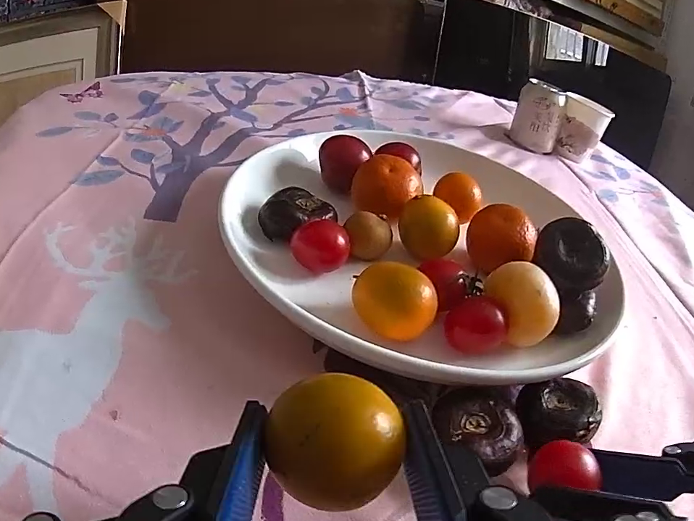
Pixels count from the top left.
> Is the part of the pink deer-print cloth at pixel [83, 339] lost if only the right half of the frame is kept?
yes
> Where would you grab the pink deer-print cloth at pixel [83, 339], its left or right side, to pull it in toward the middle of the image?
right
